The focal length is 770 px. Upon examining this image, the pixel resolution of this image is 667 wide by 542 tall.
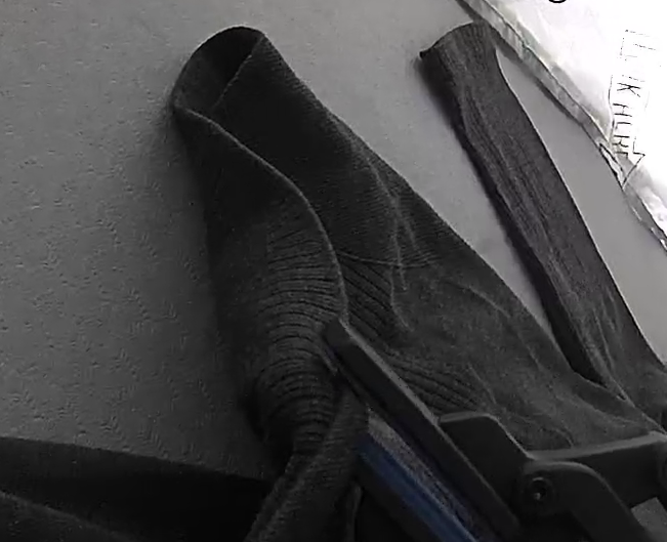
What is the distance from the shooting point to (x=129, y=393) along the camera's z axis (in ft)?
0.668

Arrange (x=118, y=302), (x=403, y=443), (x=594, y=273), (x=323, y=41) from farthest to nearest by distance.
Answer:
(x=594, y=273) → (x=323, y=41) → (x=118, y=302) → (x=403, y=443)

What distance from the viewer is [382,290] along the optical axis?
0.269 metres

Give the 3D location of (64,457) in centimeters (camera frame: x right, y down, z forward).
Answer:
(-6.1, 4.1, 16.4)

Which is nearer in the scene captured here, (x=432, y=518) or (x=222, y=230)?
(x=432, y=518)

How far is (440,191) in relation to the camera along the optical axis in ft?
1.194

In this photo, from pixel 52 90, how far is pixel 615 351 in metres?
0.364

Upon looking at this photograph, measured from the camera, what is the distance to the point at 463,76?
1.342 feet

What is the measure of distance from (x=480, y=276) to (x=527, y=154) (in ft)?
0.421

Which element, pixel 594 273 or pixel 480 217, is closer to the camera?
pixel 480 217

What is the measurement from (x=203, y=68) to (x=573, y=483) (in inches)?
7.13

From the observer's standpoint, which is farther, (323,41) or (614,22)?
(614,22)

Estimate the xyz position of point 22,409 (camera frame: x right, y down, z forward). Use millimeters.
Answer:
(-77, 32, 178)

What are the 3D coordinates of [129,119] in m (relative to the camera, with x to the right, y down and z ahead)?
(-0.062, -0.050, 0.236)

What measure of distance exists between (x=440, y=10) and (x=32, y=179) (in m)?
0.305

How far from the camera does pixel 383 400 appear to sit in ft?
0.533

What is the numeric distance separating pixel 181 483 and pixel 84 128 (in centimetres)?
11.1

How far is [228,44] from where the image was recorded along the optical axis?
0.881ft

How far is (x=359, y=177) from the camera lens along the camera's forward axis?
27.1cm

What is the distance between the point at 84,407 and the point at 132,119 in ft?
0.315

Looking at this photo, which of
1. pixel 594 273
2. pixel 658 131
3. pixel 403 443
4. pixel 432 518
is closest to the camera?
pixel 432 518

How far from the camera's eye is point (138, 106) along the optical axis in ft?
0.791

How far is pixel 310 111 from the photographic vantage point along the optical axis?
10.50 inches
